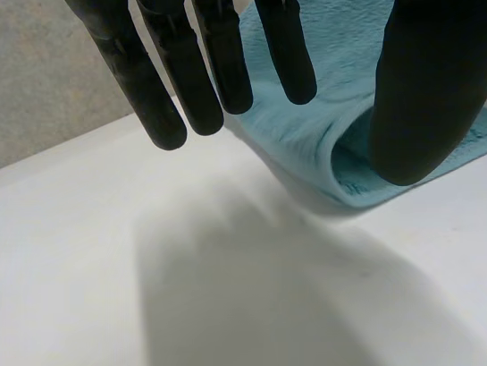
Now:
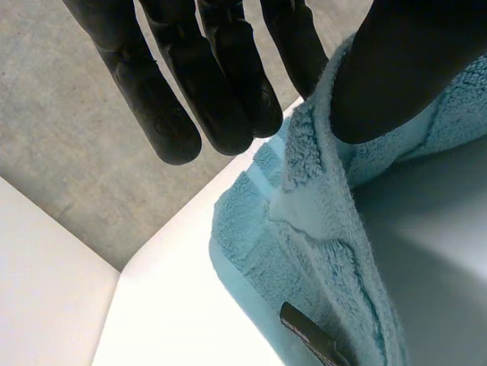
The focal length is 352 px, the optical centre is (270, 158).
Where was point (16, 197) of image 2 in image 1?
out of view
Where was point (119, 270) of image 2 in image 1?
out of view
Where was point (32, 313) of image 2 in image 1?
out of view
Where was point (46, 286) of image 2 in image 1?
out of view
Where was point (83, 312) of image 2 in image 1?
out of view
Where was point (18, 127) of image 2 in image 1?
out of view
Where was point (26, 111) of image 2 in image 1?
out of view
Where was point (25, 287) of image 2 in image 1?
out of view
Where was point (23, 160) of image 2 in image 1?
out of view
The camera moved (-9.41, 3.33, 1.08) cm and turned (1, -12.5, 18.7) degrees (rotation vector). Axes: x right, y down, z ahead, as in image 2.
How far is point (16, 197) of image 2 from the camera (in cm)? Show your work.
Same point in image 1: out of view, so can't triangulate
Depth ≈ 53.2 cm
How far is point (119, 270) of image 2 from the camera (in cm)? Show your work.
Same point in image 1: out of view, so can't triangulate
Depth ≈ 62.2 cm
